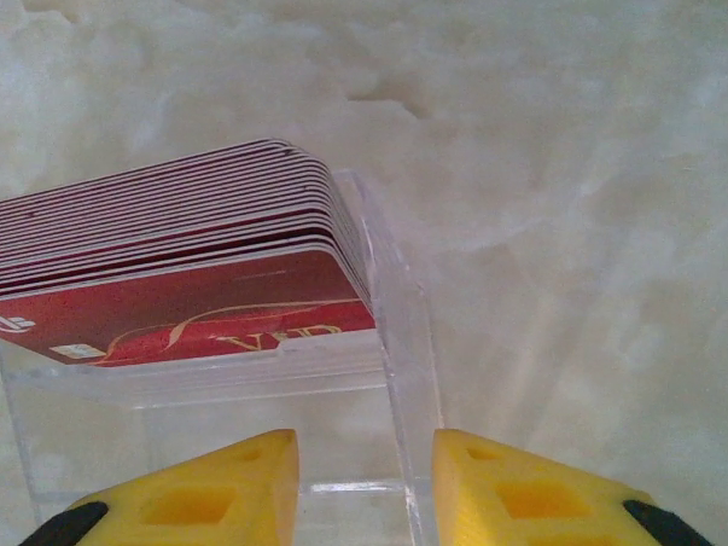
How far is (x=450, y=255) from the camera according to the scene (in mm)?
153

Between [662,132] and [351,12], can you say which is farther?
[351,12]

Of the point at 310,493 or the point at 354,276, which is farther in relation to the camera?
the point at 310,493

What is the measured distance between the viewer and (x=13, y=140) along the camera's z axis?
201 mm

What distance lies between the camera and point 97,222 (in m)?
0.091

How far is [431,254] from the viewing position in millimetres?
154

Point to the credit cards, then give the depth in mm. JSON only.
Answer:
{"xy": [158, 268], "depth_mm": 86}

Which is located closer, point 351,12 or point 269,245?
point 269,245

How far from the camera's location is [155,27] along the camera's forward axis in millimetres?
187

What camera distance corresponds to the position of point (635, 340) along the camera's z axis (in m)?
0.138

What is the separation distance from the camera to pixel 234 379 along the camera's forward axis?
168 mm

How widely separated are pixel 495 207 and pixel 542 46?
54 millimetres

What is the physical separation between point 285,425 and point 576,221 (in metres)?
0.116

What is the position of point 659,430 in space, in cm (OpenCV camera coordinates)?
(8.5, 4.5, 13.5)

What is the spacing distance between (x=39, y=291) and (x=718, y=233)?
171 mm

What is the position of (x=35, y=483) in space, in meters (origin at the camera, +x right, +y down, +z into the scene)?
(-0.131, 0.084, 0.187)

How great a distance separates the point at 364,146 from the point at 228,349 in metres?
0.084

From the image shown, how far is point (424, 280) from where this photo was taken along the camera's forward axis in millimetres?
154

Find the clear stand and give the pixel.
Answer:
(400, 327)
